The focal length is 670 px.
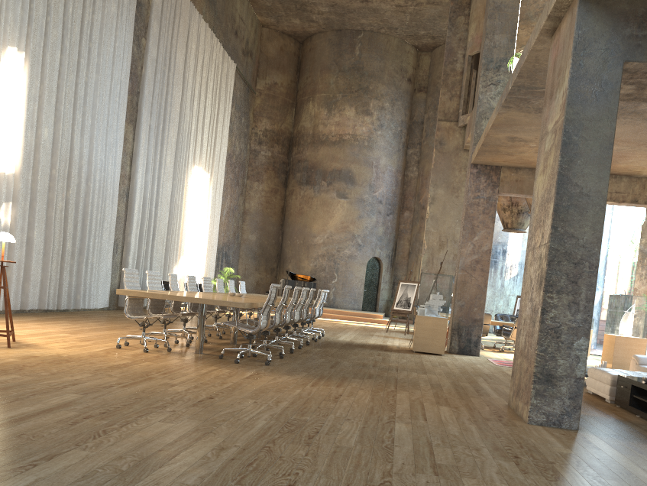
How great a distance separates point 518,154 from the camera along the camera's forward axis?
41.5 feet

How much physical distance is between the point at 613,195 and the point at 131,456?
480 inches

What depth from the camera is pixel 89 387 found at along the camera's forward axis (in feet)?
17.8

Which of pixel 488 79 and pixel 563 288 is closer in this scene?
pixel 563 288

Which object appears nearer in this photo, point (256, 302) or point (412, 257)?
point (256, 302)

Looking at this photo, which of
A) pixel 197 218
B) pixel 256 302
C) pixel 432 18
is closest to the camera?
pixel 256 302

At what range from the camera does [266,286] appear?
28912mm

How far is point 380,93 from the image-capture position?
28.1m

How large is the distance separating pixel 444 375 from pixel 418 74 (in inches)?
885

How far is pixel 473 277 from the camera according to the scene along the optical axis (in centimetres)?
1364

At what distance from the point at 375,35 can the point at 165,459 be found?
2656cm

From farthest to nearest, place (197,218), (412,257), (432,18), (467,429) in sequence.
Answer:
(412,257) → (432,18) → (197,218) → (467,429)

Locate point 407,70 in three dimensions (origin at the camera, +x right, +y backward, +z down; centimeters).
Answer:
(348, -2897, -709)

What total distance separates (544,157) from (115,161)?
437 inches

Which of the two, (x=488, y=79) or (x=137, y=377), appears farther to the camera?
(x=488, y=79)

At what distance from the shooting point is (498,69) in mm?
13936

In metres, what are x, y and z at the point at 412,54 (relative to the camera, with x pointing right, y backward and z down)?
(3.69, -29.21, -7.80)

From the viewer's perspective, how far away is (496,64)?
1395 centimetres

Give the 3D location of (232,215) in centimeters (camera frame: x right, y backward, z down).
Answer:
(-357, -2660, -107)

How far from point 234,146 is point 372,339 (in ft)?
42.7

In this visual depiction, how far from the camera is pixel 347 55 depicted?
2813 cm

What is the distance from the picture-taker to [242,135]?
27.1m

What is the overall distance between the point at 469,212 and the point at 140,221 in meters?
8.33
